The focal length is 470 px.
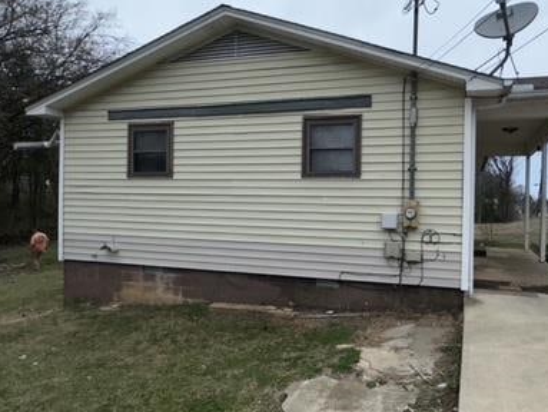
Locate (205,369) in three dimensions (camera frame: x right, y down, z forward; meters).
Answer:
(-0.61, 1.50, 4.45)

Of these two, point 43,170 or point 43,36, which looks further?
point 43,170

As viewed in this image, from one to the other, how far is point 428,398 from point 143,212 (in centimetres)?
528

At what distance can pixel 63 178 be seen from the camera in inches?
311

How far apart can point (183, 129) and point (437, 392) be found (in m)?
5.09

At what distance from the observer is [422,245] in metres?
5.48

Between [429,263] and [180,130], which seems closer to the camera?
[429,263]

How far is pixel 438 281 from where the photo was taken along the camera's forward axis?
212 inches

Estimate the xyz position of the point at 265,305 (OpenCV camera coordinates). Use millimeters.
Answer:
(-95, 1363, 6527)

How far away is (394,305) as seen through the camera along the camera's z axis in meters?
5.67

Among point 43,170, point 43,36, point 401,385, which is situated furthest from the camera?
point 43,170

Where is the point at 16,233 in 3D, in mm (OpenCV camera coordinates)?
(-10756, 1184, 21692)

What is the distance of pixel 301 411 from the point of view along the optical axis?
323 centimetres

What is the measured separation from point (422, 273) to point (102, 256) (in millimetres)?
4977

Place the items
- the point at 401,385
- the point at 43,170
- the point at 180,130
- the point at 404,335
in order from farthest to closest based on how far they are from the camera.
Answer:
the point at 43,170
the point at 180,130
the point at 404,335
the point at 401,385

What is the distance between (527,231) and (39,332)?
912cm

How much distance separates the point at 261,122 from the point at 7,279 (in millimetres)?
9218

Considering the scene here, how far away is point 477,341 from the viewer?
3.81 meters

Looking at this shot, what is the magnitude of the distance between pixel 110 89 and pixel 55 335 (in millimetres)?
3650

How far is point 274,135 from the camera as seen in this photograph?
6.34 m

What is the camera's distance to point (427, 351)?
4179 mm

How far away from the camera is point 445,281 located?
5.35 meters
